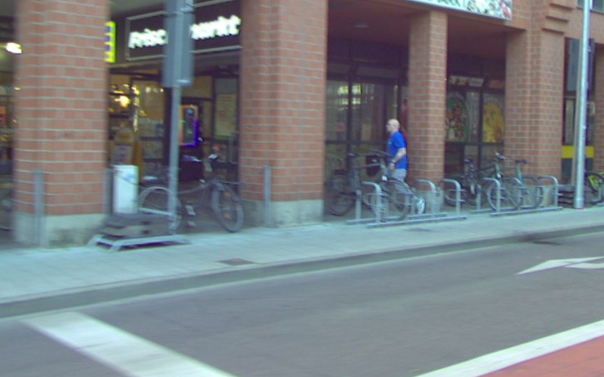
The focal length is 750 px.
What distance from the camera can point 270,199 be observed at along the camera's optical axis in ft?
37.3

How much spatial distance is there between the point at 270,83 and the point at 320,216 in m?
2.20

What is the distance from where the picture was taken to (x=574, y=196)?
1646 centimetres

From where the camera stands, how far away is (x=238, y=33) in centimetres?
1182

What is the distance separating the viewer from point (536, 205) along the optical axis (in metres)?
15.1

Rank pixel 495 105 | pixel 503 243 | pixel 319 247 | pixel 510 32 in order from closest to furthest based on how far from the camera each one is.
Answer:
pixel 319 247 < pixel 503 243 < pixel 510 32 < pixel 495 105

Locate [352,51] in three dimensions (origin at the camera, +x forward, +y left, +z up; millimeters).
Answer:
(18296, -1213, 3227)

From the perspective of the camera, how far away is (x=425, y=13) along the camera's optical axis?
1414 centimetres

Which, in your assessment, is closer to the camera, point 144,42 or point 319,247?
point 319,247

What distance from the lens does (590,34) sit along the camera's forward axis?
16.1 m

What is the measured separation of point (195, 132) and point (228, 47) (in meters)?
6.29

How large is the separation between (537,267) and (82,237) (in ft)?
18.3

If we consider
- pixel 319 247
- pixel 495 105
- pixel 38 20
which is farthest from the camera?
pixel 495 105

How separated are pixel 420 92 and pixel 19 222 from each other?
316 inches

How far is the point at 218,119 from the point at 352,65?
13.3 feet

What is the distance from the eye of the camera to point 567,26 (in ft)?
55.2

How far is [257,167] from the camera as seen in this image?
11.5 m

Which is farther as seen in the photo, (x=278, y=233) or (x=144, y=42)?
(x=144, y=42)

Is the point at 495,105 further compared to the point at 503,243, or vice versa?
the point at 495,105

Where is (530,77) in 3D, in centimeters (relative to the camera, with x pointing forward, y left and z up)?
(1644, -486, 231)

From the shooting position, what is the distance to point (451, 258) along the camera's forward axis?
981cm

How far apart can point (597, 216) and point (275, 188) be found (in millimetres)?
6791

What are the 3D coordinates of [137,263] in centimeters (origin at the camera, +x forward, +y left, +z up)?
(803, 179, -78)
